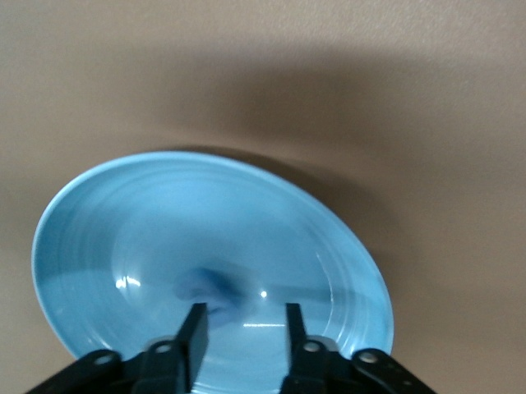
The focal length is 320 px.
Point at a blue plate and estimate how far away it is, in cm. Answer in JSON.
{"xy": [152, 234], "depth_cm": 17.4}
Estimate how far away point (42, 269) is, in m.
0.175
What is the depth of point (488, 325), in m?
0.175
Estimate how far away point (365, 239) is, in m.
0.163
